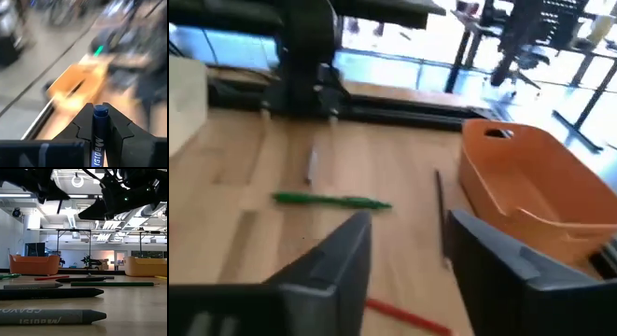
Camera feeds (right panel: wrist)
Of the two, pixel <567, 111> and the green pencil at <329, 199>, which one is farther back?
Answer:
Pixel <567, 111>.
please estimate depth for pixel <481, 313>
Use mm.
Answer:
78 millimetres or so.
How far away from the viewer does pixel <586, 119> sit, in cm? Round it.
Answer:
I'd estimate 320 centimetres.
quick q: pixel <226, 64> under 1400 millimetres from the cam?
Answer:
Yes
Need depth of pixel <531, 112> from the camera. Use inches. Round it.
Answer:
I'd say 127 inches.
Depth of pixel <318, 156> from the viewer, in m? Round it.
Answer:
Estimated at 0.43 metres.
